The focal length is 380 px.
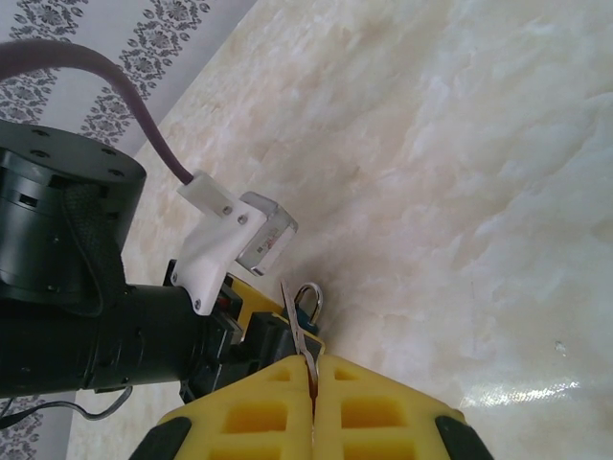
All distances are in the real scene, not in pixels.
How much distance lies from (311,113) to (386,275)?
18.4 cm

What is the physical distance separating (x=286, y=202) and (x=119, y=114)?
0.517 meters

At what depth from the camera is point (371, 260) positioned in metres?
0.268

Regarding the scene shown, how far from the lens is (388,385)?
2.94 inches

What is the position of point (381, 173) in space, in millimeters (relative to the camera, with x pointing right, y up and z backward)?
(56, 45, -280)

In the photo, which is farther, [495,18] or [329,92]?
[329,92]

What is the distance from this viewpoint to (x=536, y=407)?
0.176m

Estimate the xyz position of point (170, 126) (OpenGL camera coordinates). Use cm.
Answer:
(-24.1, 19.1, -66.3)

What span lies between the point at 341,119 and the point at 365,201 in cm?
8.7

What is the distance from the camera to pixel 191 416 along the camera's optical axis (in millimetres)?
64

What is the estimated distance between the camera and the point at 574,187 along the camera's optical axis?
0.185 meters

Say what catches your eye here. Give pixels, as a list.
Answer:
- key (295, 327)

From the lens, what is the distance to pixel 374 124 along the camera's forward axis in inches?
11.66

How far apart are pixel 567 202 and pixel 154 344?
223 mm

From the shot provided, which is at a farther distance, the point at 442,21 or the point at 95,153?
the point at 442,21

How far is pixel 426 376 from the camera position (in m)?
0.219

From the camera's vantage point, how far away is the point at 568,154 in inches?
7.50

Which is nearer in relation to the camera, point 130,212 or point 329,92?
point 130,212
